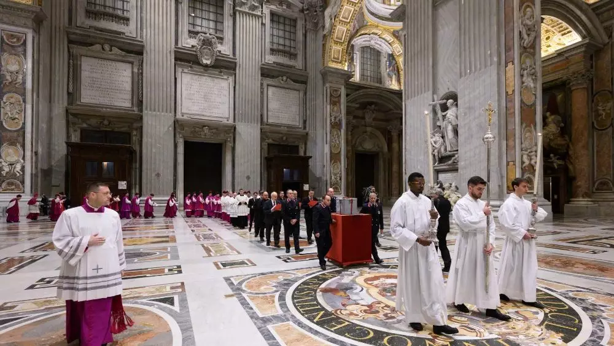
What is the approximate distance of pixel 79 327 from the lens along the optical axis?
3.00 meters

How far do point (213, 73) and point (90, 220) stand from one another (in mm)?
18001

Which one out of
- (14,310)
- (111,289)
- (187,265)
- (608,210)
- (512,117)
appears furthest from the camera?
(608,210)

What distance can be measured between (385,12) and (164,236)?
22.1m

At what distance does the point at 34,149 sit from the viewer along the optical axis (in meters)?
14.2

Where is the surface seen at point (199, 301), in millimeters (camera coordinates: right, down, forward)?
(-1378, 1641, 4113)

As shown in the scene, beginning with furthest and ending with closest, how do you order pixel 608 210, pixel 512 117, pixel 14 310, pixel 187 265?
pixel 608 210, pixel 512 117, pixel 187 265, pixel 14 310

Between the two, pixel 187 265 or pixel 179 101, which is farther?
pixel 179 101

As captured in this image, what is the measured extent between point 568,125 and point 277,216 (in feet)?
61.6

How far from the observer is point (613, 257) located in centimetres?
644

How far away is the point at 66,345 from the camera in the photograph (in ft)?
9.93

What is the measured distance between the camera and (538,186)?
1198 cm

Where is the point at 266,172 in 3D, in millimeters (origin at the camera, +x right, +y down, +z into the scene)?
(-2612, -39, 20578)

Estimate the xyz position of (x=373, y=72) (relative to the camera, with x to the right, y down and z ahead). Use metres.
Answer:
(5.63, -8.51, 27.17)

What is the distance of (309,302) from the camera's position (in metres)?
4.12

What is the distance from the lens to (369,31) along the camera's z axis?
24641 millimetres

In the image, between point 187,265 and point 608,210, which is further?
point 608,210

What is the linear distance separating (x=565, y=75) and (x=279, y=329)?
72.7 ft

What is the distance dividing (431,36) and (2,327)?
16409mm

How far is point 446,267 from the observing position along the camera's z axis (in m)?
5.80

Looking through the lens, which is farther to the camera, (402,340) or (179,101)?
(179,101)

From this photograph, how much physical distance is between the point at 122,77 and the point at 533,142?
19.4 meters

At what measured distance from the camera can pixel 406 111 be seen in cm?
1627
